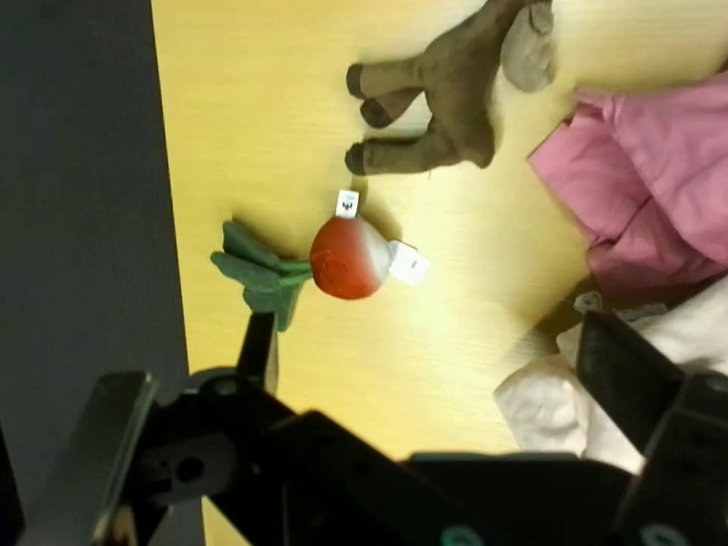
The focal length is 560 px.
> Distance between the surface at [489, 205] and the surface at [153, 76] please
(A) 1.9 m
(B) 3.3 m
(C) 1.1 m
(C)
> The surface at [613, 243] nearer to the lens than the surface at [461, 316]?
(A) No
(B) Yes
(B)
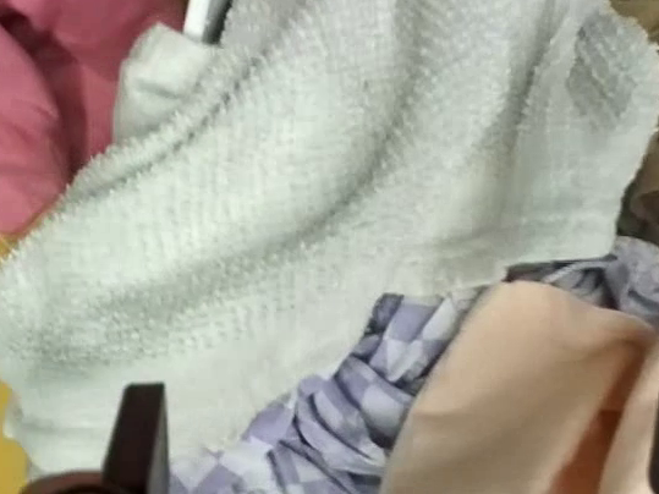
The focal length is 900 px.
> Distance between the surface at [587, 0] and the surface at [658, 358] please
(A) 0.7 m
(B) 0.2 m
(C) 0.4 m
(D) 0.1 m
(D)
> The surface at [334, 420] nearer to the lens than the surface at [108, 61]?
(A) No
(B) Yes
(B)
